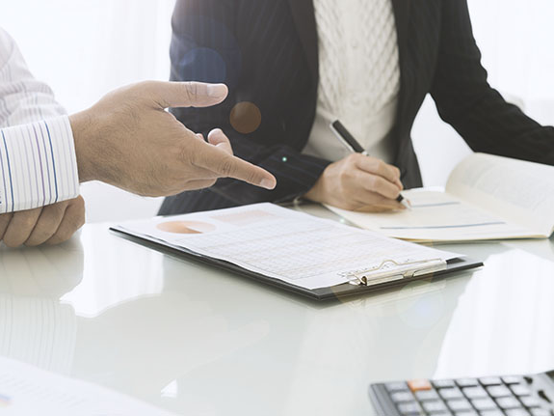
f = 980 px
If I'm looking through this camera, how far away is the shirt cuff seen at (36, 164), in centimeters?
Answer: 89.0
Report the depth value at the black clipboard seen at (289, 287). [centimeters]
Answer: 81.5
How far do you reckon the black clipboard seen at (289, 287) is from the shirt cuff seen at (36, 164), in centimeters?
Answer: 26.1
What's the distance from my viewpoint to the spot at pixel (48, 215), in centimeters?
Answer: 94.3
